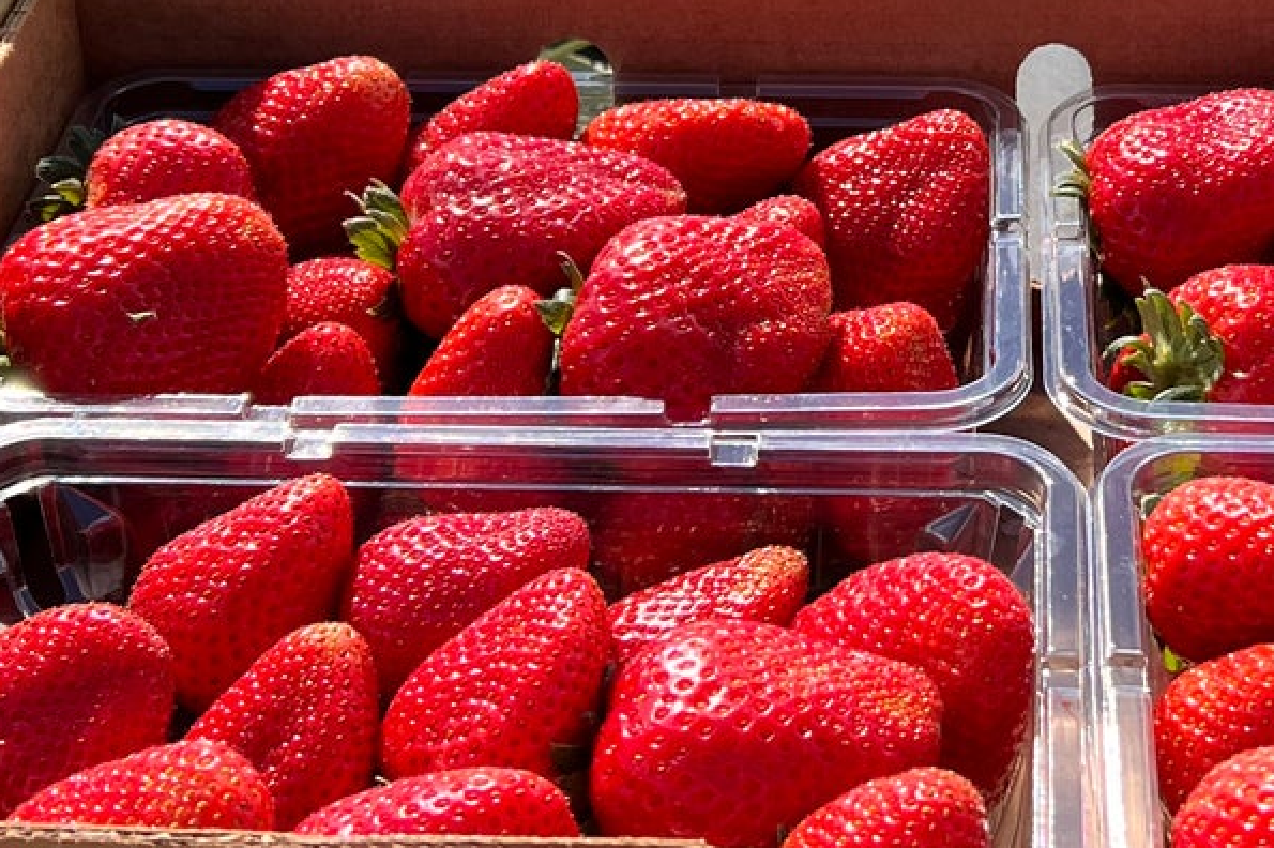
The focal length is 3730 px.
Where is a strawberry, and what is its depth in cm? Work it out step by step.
Pixel: (748, 735)
Endpoints: (592, 761), (938, 703)
Size in the image = √((938 - 592)² + (761 - 703)²) = 351 px
Real size ≈ 5.1 cm
Depth = focal length × real size / size in the image = 3730 × 5.1 / 351 = 54.2 cm
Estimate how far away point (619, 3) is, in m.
0.707
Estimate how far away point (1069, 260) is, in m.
0.674
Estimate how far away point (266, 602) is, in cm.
58.4
